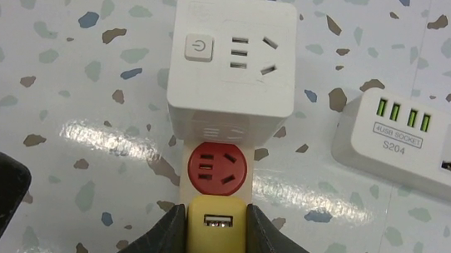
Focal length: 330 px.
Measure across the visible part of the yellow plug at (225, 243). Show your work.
Physical size ≈ 1.8 cm
Endpoints: (187, 242), (246, 245)
Size in the image = sqrt((246 - 187)^2 + (245 - 242)^2) = 59 px
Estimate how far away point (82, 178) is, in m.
0.23
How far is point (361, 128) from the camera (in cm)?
21.2
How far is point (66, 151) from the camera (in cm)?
23.0
